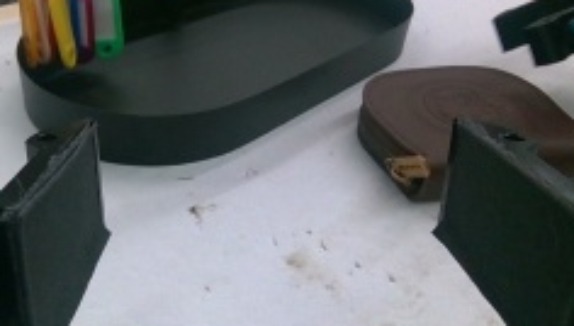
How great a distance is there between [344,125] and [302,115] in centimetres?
2.4

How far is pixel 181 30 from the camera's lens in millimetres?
382

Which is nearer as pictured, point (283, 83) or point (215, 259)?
point (215, 259)

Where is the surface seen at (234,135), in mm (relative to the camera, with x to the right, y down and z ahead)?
(-28, -15, 271)

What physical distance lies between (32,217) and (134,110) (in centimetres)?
23.1

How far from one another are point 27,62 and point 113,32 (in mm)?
52

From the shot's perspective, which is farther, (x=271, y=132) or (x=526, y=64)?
(x=526, y=64)

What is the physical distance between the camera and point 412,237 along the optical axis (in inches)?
9.63

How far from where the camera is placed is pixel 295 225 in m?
0.240

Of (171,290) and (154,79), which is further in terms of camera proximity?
(154,79)

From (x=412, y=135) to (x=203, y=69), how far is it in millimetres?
146

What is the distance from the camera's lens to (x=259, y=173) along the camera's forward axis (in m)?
0.265

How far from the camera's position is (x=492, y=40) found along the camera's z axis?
1.431ft

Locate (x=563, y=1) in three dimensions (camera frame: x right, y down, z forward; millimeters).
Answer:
(160, -95, 326)

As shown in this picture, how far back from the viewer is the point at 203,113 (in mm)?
249

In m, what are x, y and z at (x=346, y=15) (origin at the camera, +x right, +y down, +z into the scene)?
(0.048, -0.122, 0.442)

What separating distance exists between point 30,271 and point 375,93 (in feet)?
0.793

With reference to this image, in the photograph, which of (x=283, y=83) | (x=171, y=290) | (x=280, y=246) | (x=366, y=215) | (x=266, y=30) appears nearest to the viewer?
(x=171, y=290)

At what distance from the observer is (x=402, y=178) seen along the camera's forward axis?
255 millimetres

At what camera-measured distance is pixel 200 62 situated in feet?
1.144

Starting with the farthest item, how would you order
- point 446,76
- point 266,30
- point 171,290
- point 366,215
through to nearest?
point 266,30
point 446,76
point 366,215
point 171,290

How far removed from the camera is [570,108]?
14.18 inches
